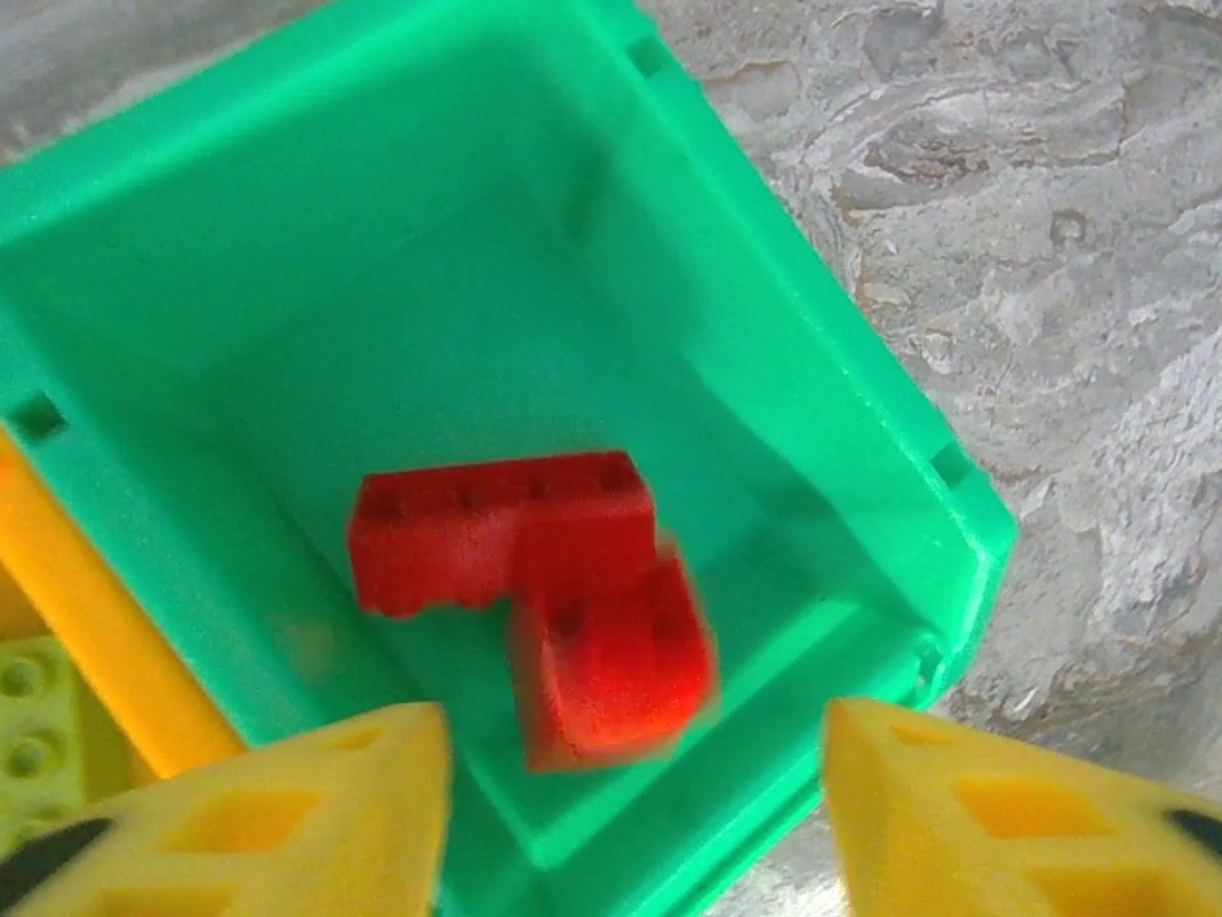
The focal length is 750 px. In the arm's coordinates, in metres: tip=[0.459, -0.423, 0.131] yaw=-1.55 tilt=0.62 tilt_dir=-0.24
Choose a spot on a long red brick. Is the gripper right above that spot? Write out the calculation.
Long red brick: at (487, 535)
Going straight down, the gripper lands at: (589, 689)
Offset right in the picture ~ -0.019 m
Offset up in the picture ~ 0.028 m
Picture right, in the arm's axes = (cos(yaw), sin(yaw)) = (cos(-1.55), sin(-1.55)) = (0.021, -1.000)
Picture up, in the arm's axes = (-sin(yaw), cos(yaw)) = (1.000, 0.021)
Move = offset right * picture right + offset up * picture up = -0.019 * (0.021, -1.000) + 0.028 * (1.000, 0.021) = (0.028, 0.020) m
New position = tip + move = (0.459, -0.423) + (0.028, 0.020) = (0.487, -0.403) m
Distance to move = sqrt(0.028**2 + 0.020**2) = 0.034 m
Lined up (within 0.02 m)? 0.034 >= 0.02, so no
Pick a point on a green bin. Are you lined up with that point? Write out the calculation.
Green bin: at (764, 344)
Going straight down, the gripper lands at: (589, 689)
Offset right in the picture ~ 0.033 m
Offset up in the picture ~ 0.065 m
Picture right, in the arm's axes = (cos(yaw), sin(yaw)) = (cos(-1.55), sin(-1.55)) = (0.021, -1.000)
Picture up, in the arm's axes = (-sin(yaw), cos(yaw)) = (1.000, 0.021)
Move = offset right * picture right + offset up * picture up = 0.033 * (0.021, -1.000) + 0.065 * (1.000, 0.021) = (0.066, -0.032) m
New position = tip + move = (0.459, -0.423) + (0.066, -0.032) = (0.525, -0.455) m
Distance to move = sqrt(0.066**2 + (-0.032)**2) = 0.073 m
Lined up (within 0.02 m)? 0.073 >= 0.02, so no
